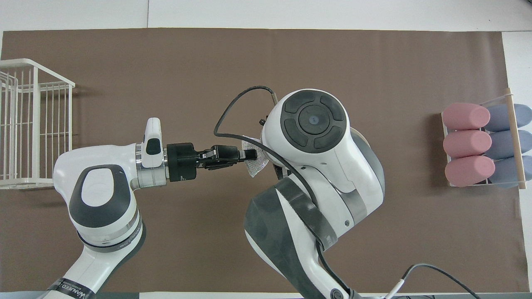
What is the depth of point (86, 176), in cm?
44.7
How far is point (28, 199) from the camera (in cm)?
84.4
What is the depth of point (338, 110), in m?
0.294
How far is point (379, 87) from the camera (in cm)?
88.2
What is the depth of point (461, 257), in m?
0.816
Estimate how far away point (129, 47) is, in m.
0.889
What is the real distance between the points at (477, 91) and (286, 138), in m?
0.882
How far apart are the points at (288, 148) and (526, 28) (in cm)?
106.3
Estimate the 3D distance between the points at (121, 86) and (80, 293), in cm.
62.5
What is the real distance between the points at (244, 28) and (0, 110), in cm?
71.6
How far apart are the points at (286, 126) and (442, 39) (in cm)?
86.6
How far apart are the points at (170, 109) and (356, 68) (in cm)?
59.1
